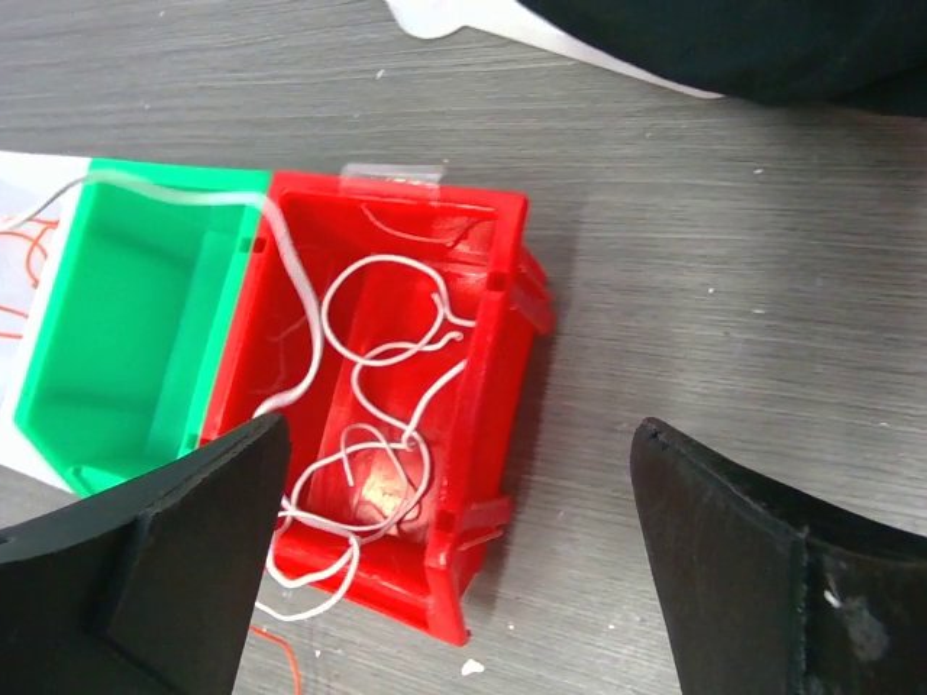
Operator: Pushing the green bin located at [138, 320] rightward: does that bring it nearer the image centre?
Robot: Yes.
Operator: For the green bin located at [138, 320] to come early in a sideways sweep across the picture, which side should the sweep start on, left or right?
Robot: Left.
